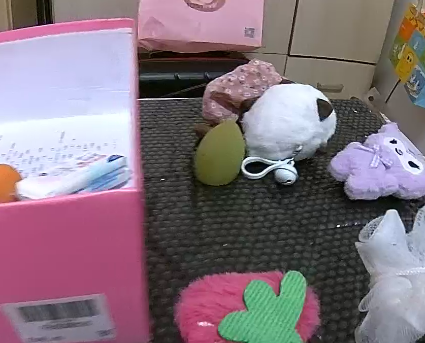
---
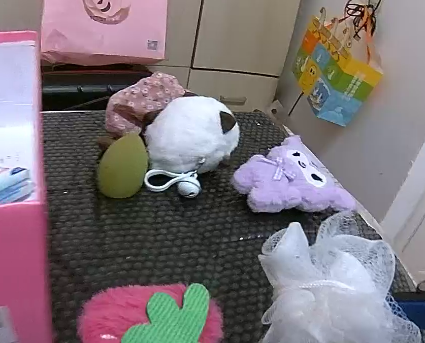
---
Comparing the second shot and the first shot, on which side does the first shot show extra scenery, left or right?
left
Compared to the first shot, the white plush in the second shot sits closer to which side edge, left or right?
left
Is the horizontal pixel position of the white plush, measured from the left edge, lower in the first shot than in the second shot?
no
